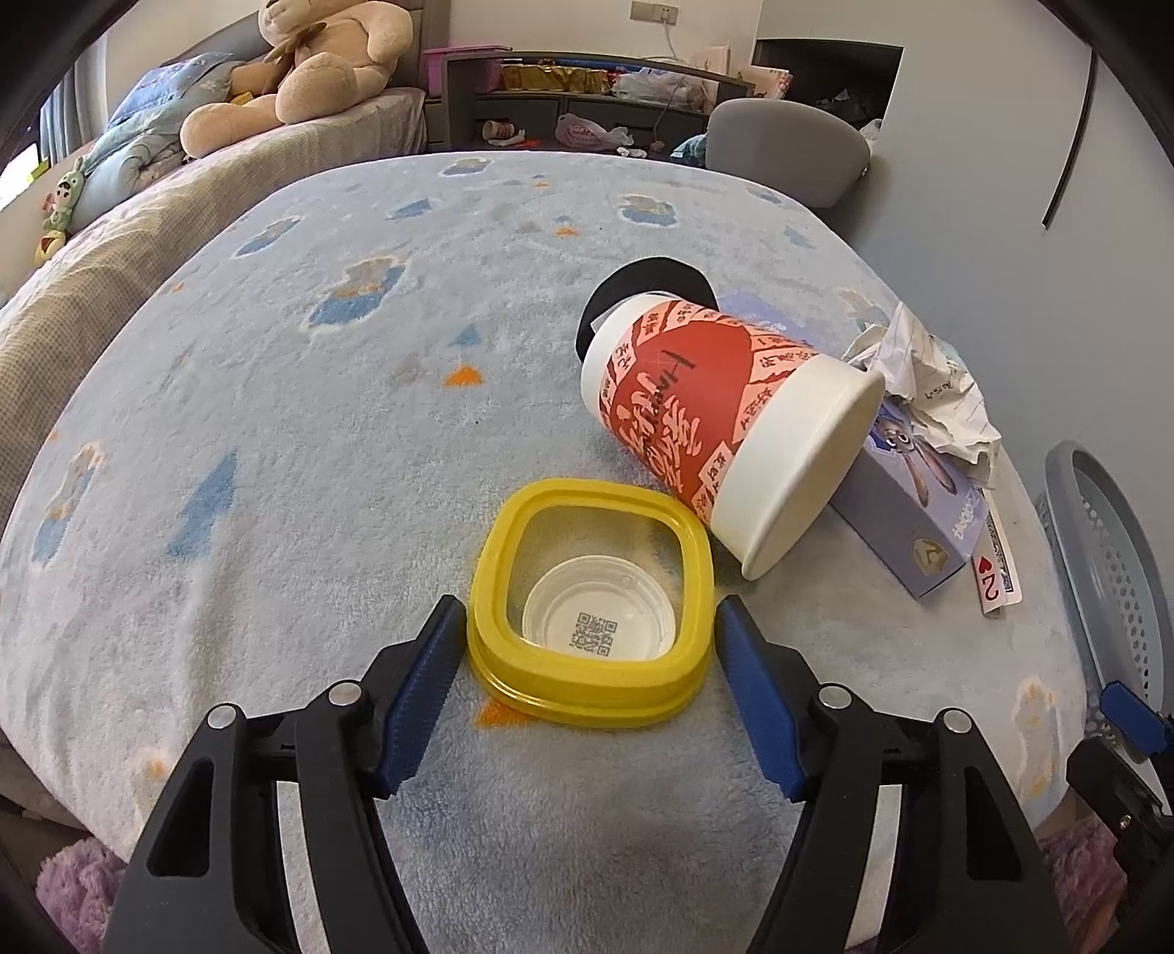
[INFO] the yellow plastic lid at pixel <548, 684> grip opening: 0.06 metres
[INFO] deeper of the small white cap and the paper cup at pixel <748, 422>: the small white cap
